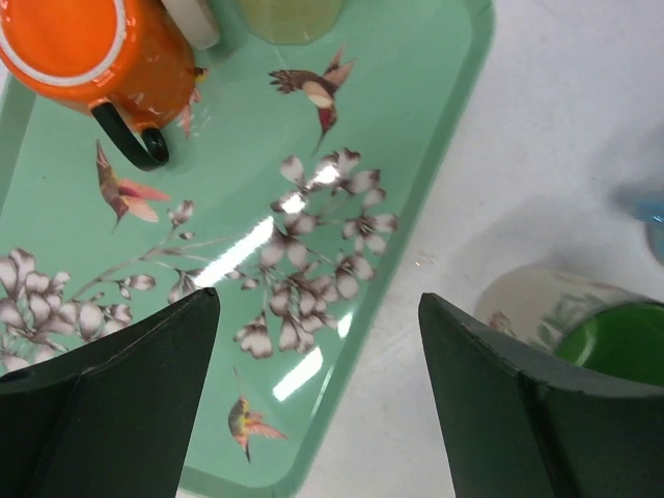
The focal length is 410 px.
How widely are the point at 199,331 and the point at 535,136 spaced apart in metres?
0.292

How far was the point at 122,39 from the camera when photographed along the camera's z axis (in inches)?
8.40

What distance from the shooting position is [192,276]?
31.7cm

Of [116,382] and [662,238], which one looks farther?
[662,238]

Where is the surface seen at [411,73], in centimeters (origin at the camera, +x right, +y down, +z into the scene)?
(6.0, -13.3, 29.9)

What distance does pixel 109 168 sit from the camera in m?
0.306

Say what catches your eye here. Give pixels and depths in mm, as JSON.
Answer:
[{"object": "orange mug", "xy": [82, 47], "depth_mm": 213}]

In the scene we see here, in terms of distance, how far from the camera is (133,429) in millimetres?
89

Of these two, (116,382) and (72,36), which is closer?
(116,382)

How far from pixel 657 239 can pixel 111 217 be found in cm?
41.8

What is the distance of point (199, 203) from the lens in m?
0.310

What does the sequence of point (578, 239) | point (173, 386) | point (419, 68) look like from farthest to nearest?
point (578, 239) → point (419, 68) → point (173, 386)

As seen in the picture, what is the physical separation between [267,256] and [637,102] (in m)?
0.306

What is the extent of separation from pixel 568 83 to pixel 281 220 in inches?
9.46

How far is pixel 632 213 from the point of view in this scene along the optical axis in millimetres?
318

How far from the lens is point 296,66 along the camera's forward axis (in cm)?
29.7

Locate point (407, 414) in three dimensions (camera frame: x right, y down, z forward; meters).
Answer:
(0.065, 0.135, 0.340)

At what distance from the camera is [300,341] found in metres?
0.327
